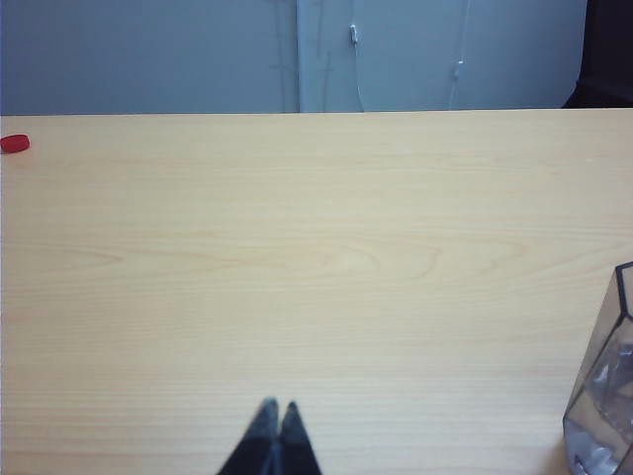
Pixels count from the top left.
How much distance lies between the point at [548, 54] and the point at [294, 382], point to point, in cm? 188.7 centimeters.
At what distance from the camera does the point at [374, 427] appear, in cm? 24.3 centimeters.
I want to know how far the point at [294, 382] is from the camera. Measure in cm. 26.8 centimeters.
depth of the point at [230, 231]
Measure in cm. 40.9 centimeters.
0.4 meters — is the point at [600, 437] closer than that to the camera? Yes.
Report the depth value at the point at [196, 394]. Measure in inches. 10.3 inches.
